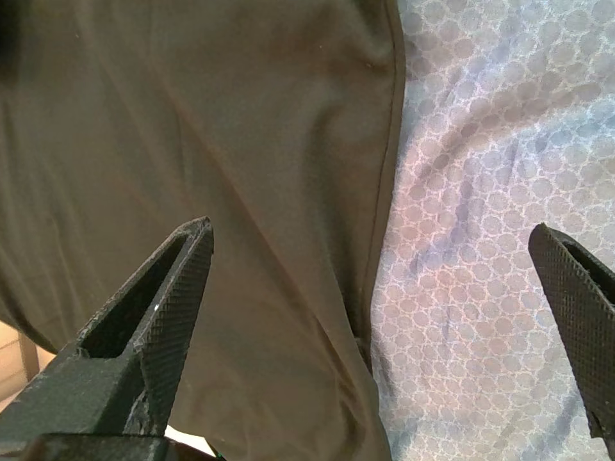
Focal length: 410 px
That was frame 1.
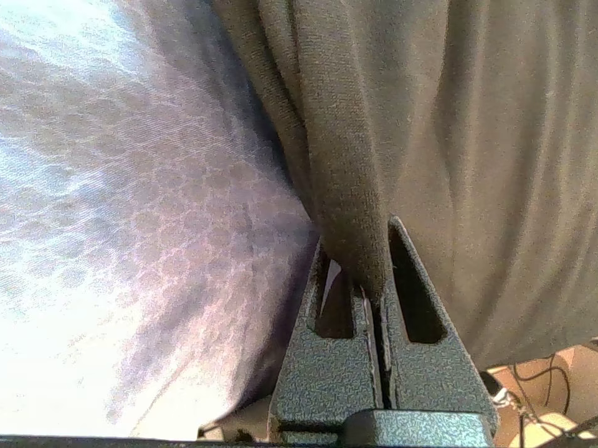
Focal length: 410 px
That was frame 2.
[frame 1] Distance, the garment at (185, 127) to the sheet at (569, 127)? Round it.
Around 15 centimeters, point to point.
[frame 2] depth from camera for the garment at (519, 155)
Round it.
The garment at (519, 155) sits about 17 centimeters away.
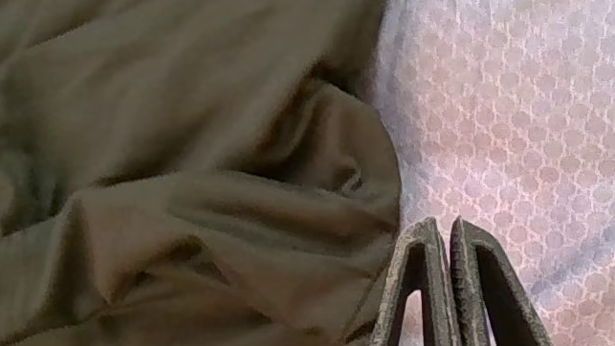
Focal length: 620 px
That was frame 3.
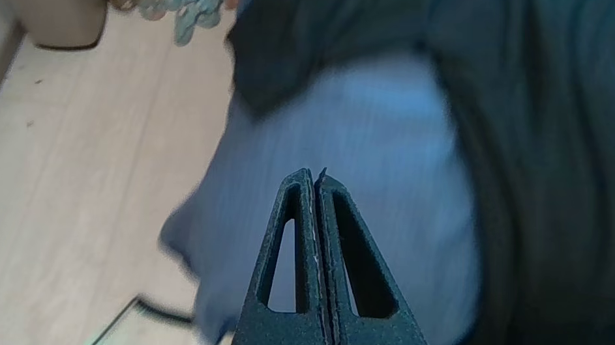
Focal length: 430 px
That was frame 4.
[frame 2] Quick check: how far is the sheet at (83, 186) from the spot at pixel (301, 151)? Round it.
Around 6 centimeters.
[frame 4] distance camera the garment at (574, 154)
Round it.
Around 36 centimeters.
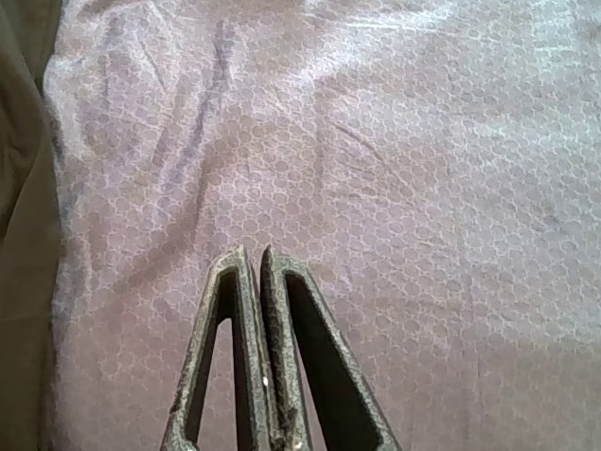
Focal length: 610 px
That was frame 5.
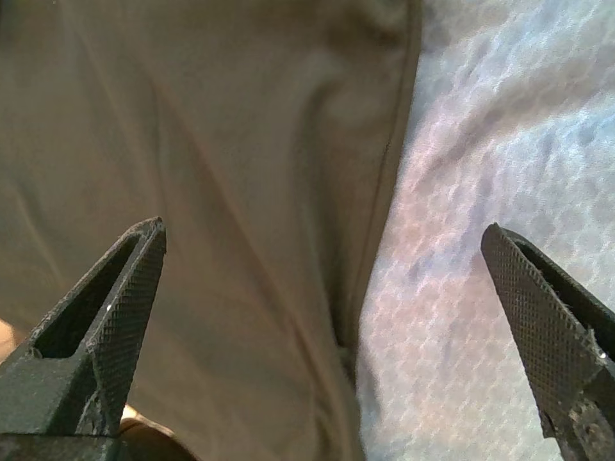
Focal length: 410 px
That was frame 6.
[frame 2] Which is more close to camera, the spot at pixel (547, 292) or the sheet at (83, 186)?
Looks like the sheet at (83, 186).
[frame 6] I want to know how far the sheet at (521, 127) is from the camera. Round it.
I'd estimate 12 centimeters.
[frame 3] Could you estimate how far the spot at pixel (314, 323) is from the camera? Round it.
21 centimeters.
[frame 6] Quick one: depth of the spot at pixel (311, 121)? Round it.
It's about 14 centimeters away.
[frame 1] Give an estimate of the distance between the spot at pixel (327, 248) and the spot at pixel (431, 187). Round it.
I'd say 5 centimeters.
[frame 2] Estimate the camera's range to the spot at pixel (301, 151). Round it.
Roughly 11 centimeters.
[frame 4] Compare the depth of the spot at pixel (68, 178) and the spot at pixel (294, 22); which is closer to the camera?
Pretty sure it's the spot at pixel (294, 22).
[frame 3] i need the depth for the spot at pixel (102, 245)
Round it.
That's 26 centimeters.
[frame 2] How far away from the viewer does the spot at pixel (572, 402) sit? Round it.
Around 109 centimeters.
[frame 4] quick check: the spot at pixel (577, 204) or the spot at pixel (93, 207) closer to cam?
The spot at pixel (577, 204) sits closer.
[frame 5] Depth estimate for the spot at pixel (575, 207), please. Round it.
Roughly 33 centimeters from the viewpoint.
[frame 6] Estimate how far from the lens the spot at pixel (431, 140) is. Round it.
Somewhere near 13 centimeters.
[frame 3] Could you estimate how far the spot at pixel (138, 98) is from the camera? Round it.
The depth is 28 centimeters.
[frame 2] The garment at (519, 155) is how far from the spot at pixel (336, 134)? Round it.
I'd say 11 centimeters.
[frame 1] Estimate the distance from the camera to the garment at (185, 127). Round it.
Roughly 19 centimeters.
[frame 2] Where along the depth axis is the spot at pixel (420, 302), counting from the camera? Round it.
Depth: 9 centimeters.
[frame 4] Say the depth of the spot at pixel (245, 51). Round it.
That's 41 centimeters.
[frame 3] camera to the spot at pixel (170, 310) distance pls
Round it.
It's 27 centimeters away.
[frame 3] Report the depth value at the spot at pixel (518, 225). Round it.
I'd say 21 centimeters.
